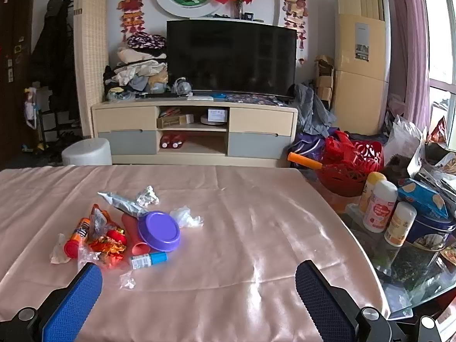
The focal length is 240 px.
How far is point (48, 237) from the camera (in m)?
0.374
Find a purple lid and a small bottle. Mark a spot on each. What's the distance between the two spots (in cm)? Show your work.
Purple lid: pixel (159, 231), depth ≈ 36.0 cm
Small bottle: pixel (144, 261), depth ≈ 32.8 cm
Offset across the image ≈ 4.3 cm
Depth offset = 36.0 - 32.8 = 3.2 cm
Straight-line distance = √(offset across the image² + depth offset²) = √(4.3² + 3.2²) = 5.4 cm
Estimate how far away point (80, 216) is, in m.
0.438
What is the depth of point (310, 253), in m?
0.352
